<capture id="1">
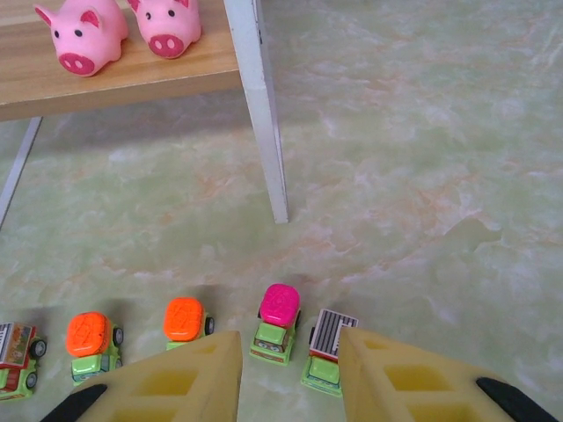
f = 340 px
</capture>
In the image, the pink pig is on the left.
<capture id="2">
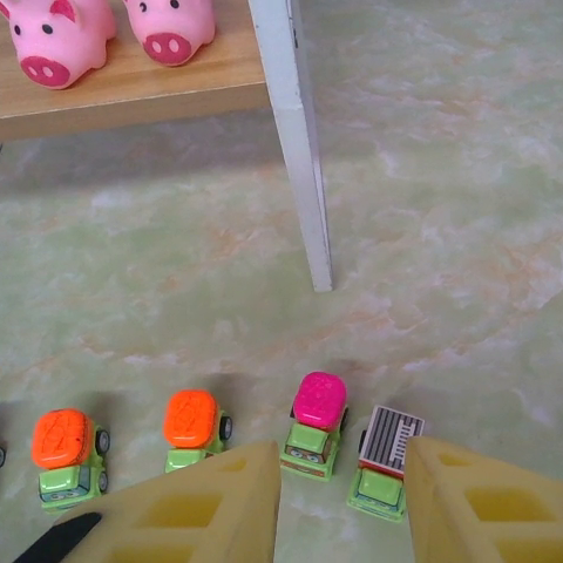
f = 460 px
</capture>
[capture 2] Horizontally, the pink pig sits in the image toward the left.
